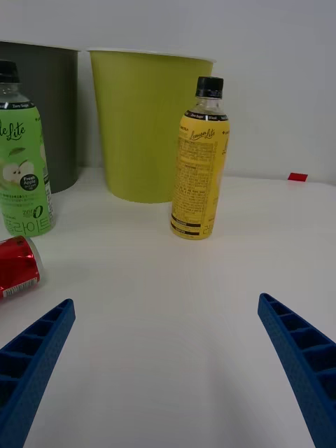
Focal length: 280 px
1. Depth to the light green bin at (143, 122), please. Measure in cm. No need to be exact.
41
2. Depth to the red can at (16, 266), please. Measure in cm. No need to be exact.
26
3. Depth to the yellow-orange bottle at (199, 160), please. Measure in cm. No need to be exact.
33
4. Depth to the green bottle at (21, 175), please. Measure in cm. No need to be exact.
32
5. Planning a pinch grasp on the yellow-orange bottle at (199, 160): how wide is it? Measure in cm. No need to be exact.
6
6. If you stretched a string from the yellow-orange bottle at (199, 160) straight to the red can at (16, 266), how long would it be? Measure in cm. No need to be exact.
23
